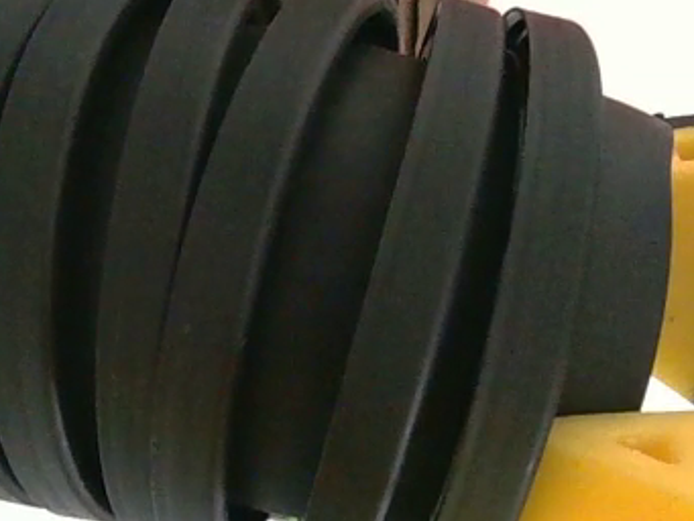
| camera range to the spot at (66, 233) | 8.8 centimetres |
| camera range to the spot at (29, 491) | 10.0 centimetres |
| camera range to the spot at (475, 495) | 8.8 centimetres |
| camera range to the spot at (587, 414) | 9.7 centimetres |
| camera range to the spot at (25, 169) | 8.7 centimetres |
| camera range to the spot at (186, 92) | 9.0 centimetres |
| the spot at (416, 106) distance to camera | 9.7 centimetres |
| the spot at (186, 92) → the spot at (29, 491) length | 5.6 centimetres |
